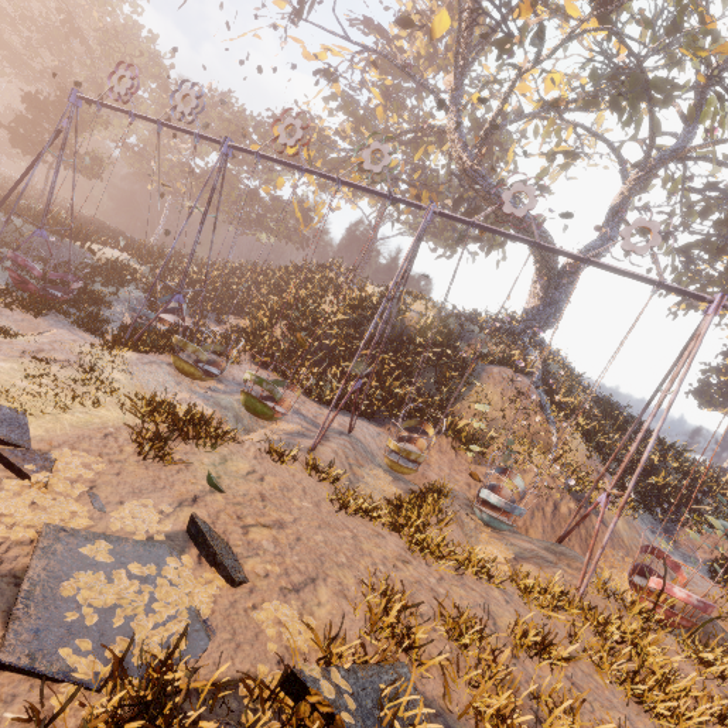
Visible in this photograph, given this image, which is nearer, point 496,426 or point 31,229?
point 496,426

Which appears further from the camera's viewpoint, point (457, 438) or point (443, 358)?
point (443, 358)

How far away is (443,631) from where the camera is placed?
19.1 ft

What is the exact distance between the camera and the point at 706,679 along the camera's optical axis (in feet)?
24.5

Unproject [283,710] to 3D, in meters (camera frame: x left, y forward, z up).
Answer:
(0.71, 3.74, -3.03)

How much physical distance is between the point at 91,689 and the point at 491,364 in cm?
1820

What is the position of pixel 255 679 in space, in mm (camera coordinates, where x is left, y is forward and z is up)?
(949, 3713, -2742)

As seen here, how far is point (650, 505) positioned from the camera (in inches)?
697

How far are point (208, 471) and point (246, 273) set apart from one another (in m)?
25.3

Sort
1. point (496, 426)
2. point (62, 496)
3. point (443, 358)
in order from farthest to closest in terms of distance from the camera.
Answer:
point (443, 358) → point (496, 426) → point (62, 496)

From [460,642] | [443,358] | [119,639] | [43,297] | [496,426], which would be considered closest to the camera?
[119,639]

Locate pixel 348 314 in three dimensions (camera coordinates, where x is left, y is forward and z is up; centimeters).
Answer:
(72, 1926, 203)

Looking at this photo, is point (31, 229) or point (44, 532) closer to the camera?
point (44, 532)

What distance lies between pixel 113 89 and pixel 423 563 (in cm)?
1557

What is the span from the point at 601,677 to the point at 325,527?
4278 mm

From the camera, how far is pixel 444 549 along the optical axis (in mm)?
8186

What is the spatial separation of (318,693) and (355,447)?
8.78 meters

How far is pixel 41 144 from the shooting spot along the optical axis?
106 feet

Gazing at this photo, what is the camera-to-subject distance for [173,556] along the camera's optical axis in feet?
15.8

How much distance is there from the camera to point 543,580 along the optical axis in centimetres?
908

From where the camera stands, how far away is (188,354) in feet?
46.2

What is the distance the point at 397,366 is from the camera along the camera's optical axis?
1774cm

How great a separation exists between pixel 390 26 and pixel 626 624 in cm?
5170
